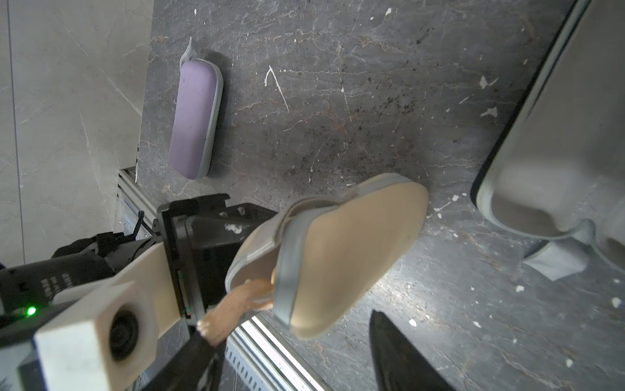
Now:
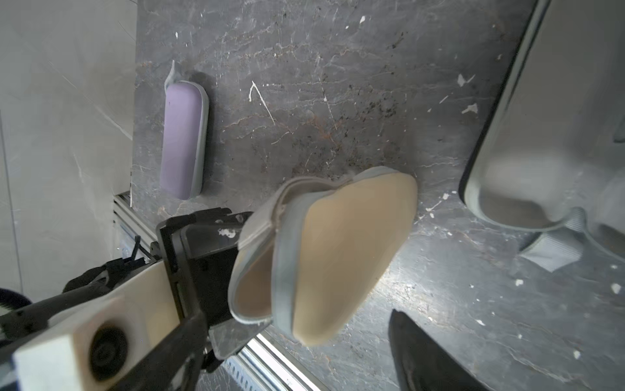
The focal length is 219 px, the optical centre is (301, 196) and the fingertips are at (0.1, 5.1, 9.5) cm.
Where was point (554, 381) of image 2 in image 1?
[543, 386]
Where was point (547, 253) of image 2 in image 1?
[551, 262]
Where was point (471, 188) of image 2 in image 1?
[484, 192]
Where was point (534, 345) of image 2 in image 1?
[527, 350]
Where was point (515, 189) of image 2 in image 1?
[527, 196]
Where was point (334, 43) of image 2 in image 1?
[357, 34]
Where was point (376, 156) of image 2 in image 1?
[389, 152]
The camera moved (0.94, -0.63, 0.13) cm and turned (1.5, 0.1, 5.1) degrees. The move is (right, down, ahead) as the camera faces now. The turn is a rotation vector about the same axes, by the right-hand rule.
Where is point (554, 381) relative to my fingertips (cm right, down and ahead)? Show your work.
Match in image 1: (543, 386)
Lens distortion: small, but non-square pixels can throw off triangulation
Depth ≈ 18.3 cm
Right of the camera ≈ 21.2 cm
Down from the camera ≈ 14.4 cm
From the fingertips = (right, down, depth) - fingertips = (21.2, 14.4, 18.3) - (0.1, 5.1, 9.5) = (21.1, 9.3, 8.8) cm
Between the fingers? no
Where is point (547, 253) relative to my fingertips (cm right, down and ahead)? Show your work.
Match in image 1: (551, 262)
Lens distortion: small
Corrected for the turn = (551, 262) rotated by (-1.5, -0.1, -5.1) degrees = (557, 245)
Shift in x = 557 - 547 = 10 px
Pixels from centre = 557 - 301 = 256 px
Depth = (focal length · move right - pixels from centre · move ahead) / shift = (219 · 0.94 - 256 · 0.13) / 10 = (205.86 - 33.28) / 10 = 172.58 / 10 = 17.3 cm
Right of the camera ≈ 19.5 cm
Down from the camera ≈ 4.2 cm
From the fingertips = (right, down, depth) - fingertips = (19.5, 4.2, 17.3) - (0.1, 5.1, 9.5) = (19.4, -0.9, 7.8) cm
Between the fingers? no
